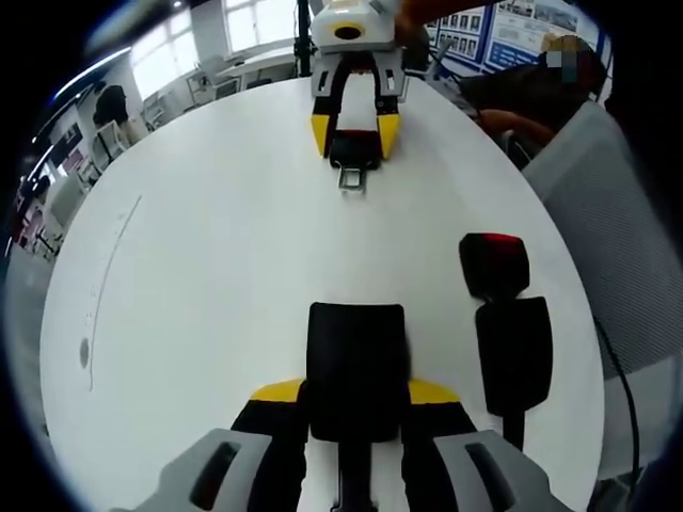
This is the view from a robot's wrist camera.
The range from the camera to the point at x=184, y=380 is 11.8cm.
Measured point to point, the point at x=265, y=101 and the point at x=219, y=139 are 15.5cm apart.
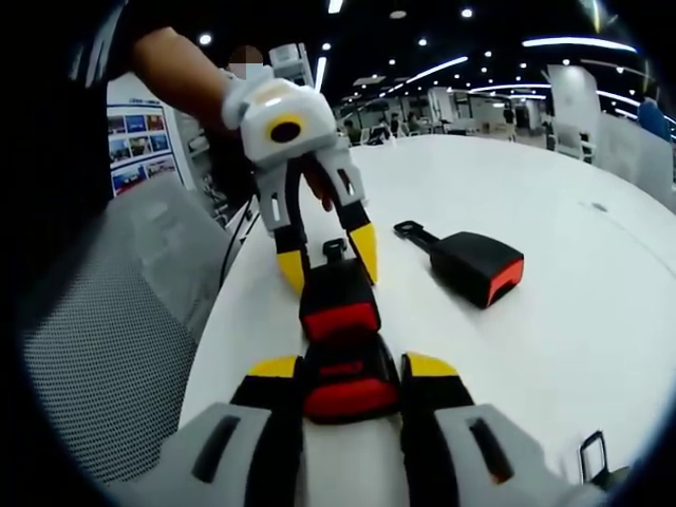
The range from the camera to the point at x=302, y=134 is 14.7cm.
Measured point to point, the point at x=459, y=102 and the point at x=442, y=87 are 64.6cm apart.
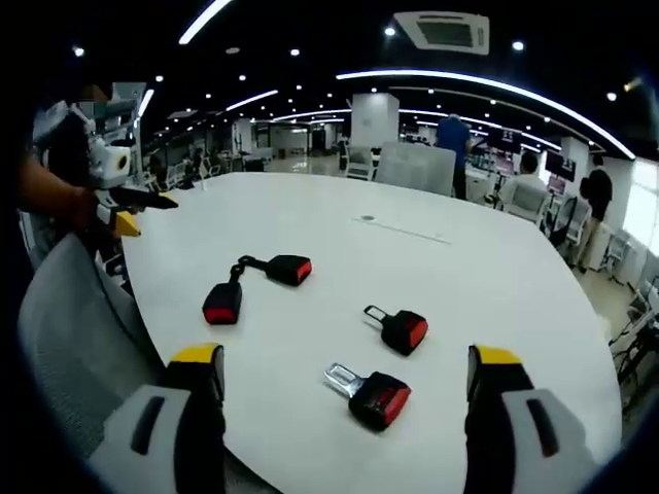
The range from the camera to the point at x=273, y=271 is 35.3cm.
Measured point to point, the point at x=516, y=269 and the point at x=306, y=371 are 52.0cm apart.
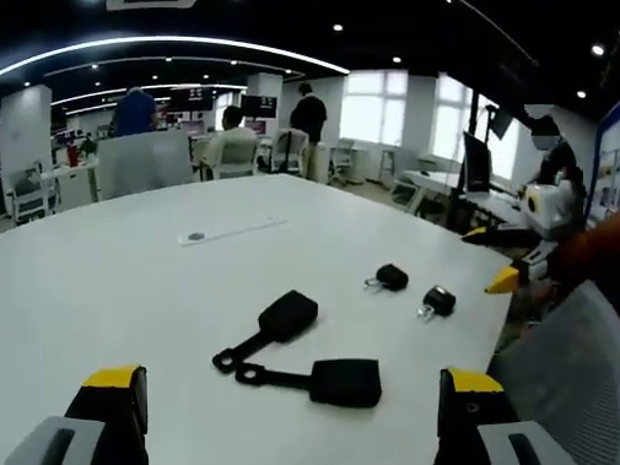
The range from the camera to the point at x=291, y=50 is 400.9cm.
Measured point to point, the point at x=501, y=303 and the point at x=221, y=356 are 50.3cm apart.
